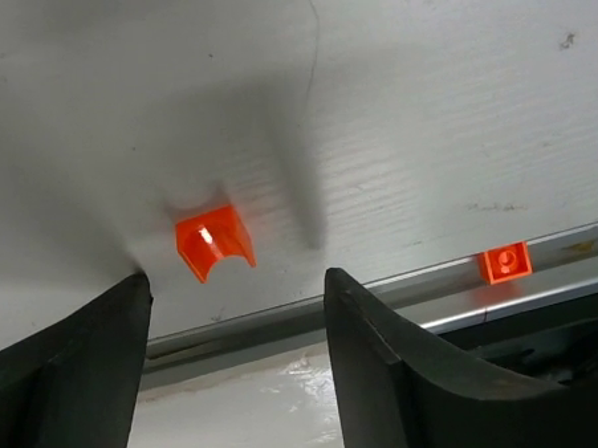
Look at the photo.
Q: Compared with the point at (x=359, y=272), is the point at (x=214, y=263) farther from the camera? Answer in JSON.
A: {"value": false}
Q: Is the point at (x=525, y=165) farther from the camera than the point at (x=398, y=21), or is it the other way around? Answer in JSON.
A: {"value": "point at (x=525, y=165)"}
Q: How far do you reckon the point at (x=546, y=3) is from the point at (x=214, y=263), in cm? No need to be exact. Answer in JSON.
A: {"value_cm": 10}
